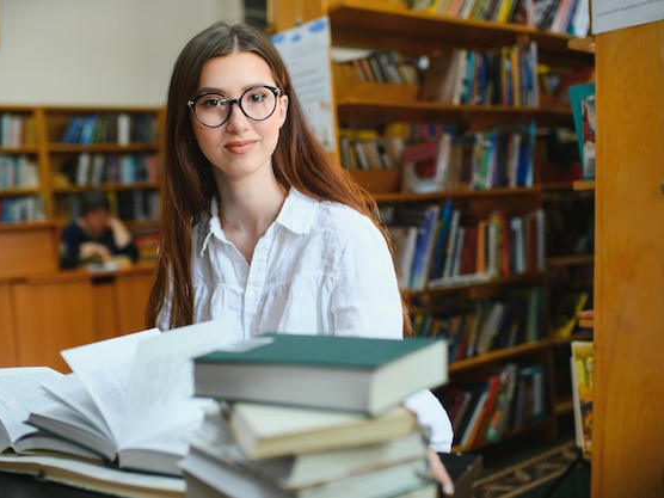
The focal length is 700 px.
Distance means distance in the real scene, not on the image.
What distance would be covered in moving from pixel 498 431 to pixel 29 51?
4782 mm

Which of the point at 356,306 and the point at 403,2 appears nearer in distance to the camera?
the point at 356,306

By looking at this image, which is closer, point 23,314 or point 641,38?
point 641,38

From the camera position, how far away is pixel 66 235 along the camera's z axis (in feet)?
16.2

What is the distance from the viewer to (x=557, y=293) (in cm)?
355

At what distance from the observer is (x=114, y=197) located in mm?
6004

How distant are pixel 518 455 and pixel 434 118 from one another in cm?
161

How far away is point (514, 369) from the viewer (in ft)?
10.7

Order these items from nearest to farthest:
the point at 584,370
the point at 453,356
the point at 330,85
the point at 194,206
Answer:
the point at 194,206
the point at 584,370
the point at 330,85
the point at 453,356

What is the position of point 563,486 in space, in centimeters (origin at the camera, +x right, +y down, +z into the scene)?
(88, 91, 267)

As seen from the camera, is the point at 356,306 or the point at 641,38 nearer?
the point at 356,306

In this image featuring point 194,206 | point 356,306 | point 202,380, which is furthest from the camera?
point 194,206

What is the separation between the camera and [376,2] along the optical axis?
9.02ft

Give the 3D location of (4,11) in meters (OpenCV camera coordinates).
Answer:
(-2.62, -1.90, 5.57)

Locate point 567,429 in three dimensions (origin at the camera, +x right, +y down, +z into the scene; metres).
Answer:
(1.19, 0.91, 3.52)

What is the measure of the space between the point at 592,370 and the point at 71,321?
2.81 metres

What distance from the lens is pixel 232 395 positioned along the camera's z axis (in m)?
0.63

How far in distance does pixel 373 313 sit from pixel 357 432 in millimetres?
526

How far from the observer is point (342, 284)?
1.15 m

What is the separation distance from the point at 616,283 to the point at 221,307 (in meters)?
0.85

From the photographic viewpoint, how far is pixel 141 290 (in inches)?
156

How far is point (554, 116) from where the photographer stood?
3586 millimetres

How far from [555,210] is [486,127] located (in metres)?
0.60
